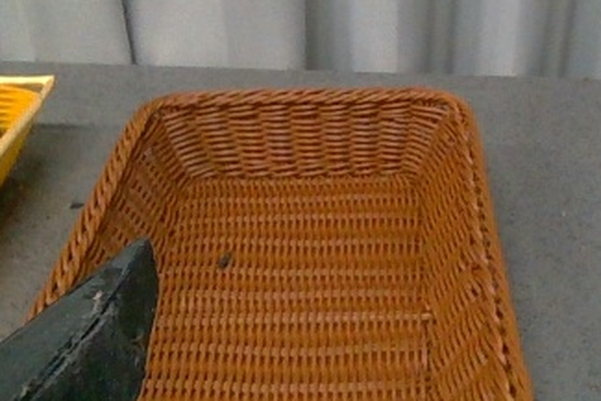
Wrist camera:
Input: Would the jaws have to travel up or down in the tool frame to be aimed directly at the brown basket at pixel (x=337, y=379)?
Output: It's down.
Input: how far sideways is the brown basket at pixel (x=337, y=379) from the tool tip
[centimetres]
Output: Best guess: 3.5 cm left.
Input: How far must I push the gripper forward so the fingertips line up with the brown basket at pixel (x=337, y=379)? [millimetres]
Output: 190 mm in the pointing direction.
